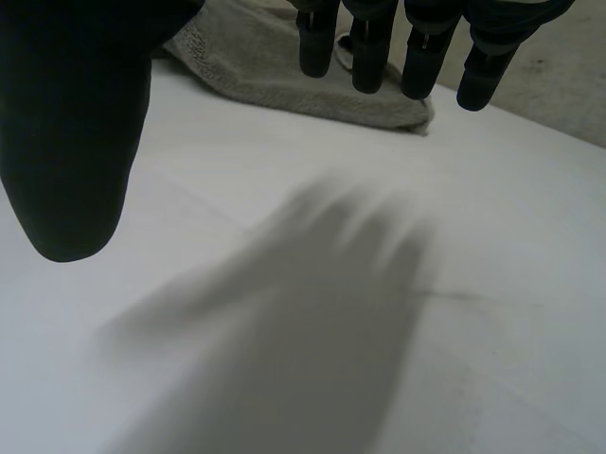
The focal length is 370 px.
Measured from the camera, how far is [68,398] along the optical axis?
0.122 metres

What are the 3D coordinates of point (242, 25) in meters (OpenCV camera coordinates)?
(-0.059, -0.205, 0.381)

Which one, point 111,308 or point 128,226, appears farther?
point 128,226

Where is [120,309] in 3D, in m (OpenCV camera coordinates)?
(-0.073, 0.035, 0.150)

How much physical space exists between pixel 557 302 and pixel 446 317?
0.082 metres

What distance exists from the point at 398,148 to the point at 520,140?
0.228m

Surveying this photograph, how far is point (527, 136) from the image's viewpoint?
488 mm

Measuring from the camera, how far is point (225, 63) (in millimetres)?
356

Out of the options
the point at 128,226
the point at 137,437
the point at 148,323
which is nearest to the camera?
the point at 137,437

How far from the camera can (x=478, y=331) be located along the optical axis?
0.181 meters

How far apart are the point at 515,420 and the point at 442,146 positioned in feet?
0.923

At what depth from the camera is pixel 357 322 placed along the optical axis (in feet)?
0.558

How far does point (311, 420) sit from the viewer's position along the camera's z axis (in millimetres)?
132

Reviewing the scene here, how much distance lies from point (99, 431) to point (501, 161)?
400 millimetres

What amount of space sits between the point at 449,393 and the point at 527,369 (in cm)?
4.8

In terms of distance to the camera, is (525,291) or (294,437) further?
(525,291)

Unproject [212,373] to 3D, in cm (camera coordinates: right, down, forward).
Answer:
(-3.2, 5.6, 13.8)

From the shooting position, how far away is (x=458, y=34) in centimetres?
57.7

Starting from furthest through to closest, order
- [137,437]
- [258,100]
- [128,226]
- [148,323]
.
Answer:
1. [258,100]
2. [128,226]
3. [148,323]
4. [137,437]

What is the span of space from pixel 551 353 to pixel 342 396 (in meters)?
0.114

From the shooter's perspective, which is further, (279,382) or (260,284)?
(260,284)

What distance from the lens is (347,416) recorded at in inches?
5.35

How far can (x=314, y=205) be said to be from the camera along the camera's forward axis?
0.236 metres
